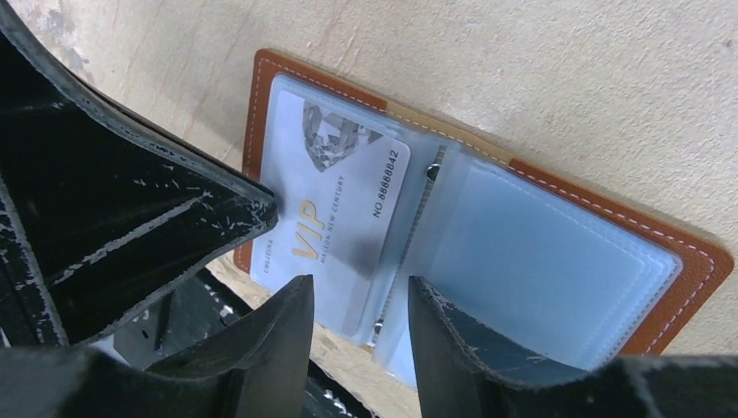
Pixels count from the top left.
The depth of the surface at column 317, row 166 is 15.6 centimetres.
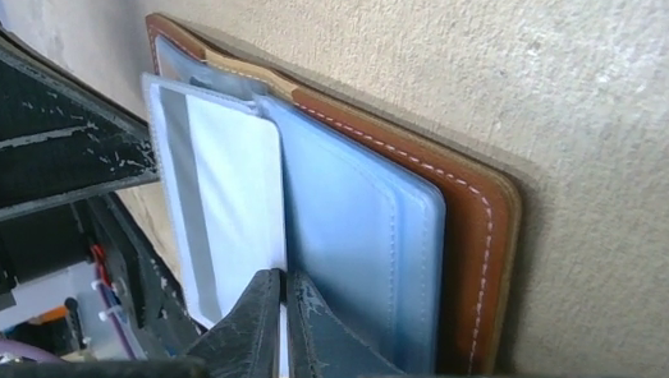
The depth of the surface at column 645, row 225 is 7.6 centimetres.
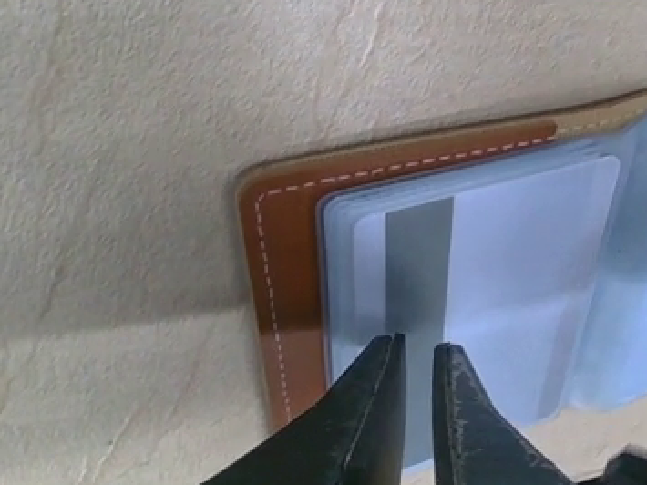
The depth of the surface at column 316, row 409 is 10.7 centimetres.
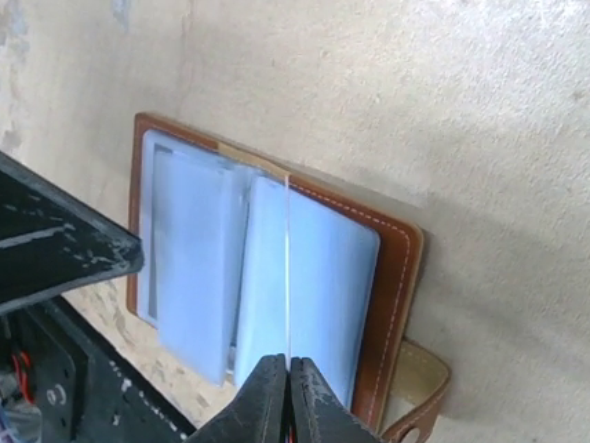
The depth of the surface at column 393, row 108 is 19.0 centimetres.
